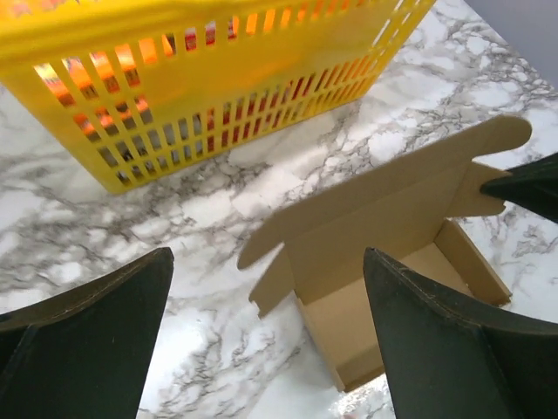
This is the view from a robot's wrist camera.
Operator: With x growing to the right, is centre_x minus the basket at column 148, row 87's x less than zero?
Robot: No
Operator: Does the right side of the frame lie nearer to the basket at column 148, row 87 than the left side does?
Robot: No
Operator: Which way should the camera pan to bring the brown cardboard paper box at column 392, row 209 to the centre of the view, left or right?
Robot: Right
